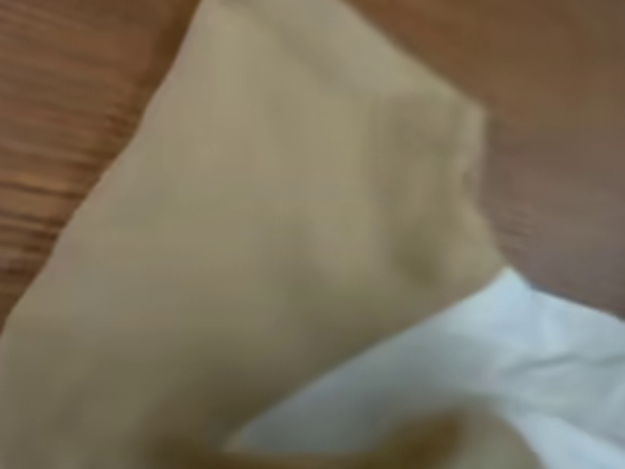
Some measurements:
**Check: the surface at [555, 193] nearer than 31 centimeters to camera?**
yes

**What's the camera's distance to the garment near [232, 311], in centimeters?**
15.8 centimeters

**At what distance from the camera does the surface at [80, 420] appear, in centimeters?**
14.0 centimeters

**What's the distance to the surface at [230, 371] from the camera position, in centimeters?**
15.6 centimeters

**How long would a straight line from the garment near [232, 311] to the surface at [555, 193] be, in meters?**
0.107 meters

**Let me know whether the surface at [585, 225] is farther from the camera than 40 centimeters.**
no

